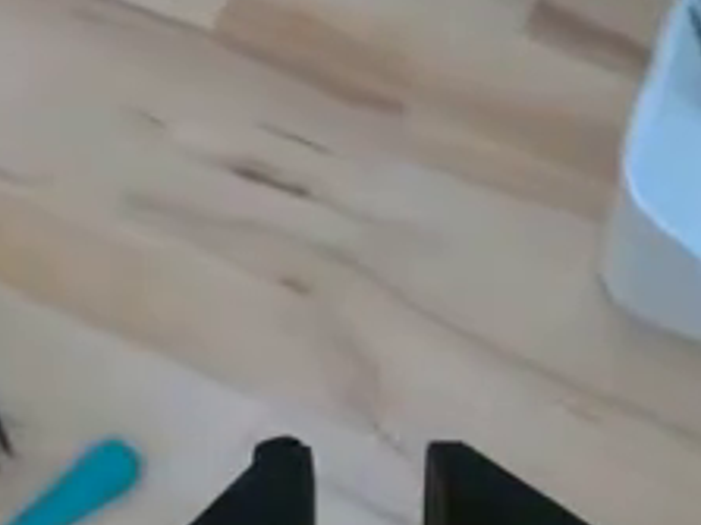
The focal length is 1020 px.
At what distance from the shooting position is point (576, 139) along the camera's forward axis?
1.305 feet

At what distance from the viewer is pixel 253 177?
0.40m

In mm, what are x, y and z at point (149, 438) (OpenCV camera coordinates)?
(-72, 62, 357)

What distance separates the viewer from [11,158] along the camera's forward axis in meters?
0.40

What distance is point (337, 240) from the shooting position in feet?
1.26

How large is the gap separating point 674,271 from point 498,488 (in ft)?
0.80

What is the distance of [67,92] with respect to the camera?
41.6 cm

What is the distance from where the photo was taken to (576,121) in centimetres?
40.1

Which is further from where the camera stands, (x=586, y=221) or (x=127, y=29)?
(x=127, y=29)

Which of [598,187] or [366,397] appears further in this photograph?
[598,187]

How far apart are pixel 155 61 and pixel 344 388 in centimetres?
15.9

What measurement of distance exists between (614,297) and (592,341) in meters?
0.02

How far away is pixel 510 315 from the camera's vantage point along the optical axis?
371 mm

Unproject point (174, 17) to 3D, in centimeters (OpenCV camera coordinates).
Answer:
(-7.4, -10.2, 42.8)

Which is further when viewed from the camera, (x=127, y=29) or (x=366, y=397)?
(x=127, y=29)

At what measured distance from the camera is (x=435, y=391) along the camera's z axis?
361 mm

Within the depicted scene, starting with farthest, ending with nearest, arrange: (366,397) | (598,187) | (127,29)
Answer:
(127,29) > (598,187) > (366,397)

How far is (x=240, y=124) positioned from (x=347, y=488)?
15.0 cm

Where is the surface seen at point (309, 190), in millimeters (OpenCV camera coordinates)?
(-16, -27, 394)

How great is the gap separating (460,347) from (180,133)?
13.9cm

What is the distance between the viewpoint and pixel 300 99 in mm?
410

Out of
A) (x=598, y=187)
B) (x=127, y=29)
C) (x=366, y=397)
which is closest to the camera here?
(x=366, y=397)

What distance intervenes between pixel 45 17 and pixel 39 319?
0.14 meters
